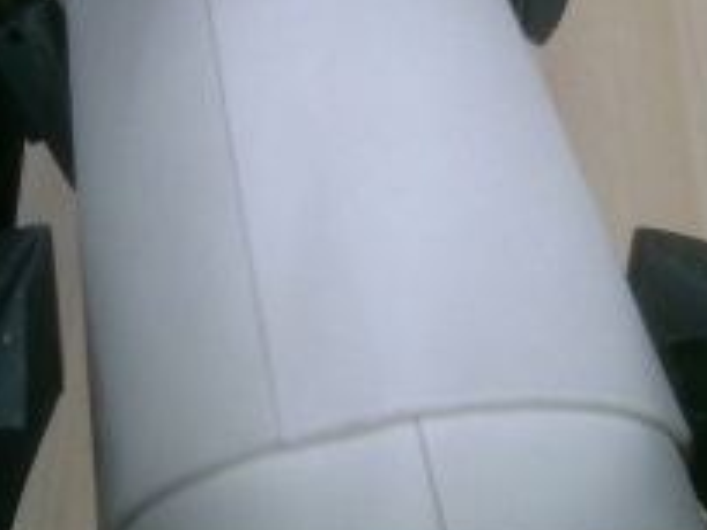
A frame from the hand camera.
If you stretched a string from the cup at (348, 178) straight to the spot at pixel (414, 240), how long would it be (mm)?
8 mm
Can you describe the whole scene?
A smooth, white, rounded object fills most of the view, with a curved edge across it and thin seam lines running along it. Dark parts, probably the gripper's, show at the left and right sides. A pale, wood-like surface is visible behind.
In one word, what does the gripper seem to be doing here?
Grasping
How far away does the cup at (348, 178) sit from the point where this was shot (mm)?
68 mm
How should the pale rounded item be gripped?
Gently, without squeezing it hard.
